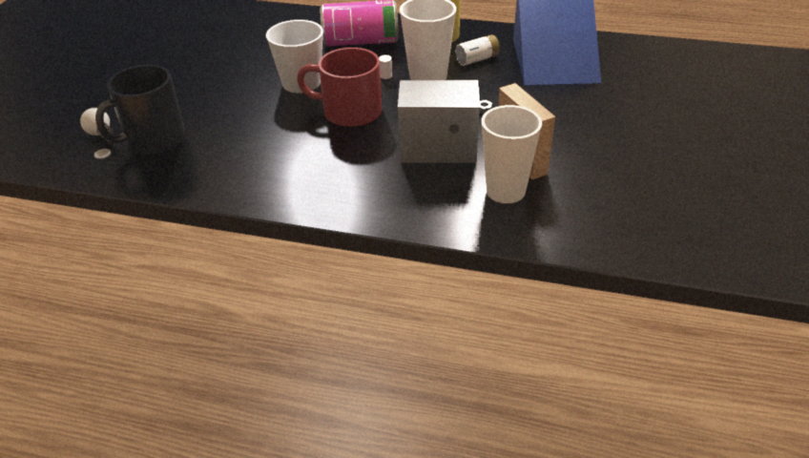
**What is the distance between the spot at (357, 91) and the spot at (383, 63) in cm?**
13.3

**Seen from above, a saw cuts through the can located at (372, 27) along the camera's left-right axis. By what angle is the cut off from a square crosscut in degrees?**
87

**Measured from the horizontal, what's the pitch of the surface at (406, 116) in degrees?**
90

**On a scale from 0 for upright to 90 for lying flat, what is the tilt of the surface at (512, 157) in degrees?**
6

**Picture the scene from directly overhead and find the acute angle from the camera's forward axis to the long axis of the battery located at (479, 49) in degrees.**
63

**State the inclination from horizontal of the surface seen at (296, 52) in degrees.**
81

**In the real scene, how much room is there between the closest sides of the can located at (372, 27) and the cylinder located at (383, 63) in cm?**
7.3

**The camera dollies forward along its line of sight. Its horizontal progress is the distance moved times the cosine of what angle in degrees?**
42

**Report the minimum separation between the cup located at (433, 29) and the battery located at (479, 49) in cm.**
3.0

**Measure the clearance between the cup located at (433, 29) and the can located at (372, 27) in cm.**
6.9

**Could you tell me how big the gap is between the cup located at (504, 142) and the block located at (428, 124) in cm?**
3.5

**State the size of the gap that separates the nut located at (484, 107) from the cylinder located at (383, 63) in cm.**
15.6

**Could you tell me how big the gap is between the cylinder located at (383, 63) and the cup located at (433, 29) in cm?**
2.4

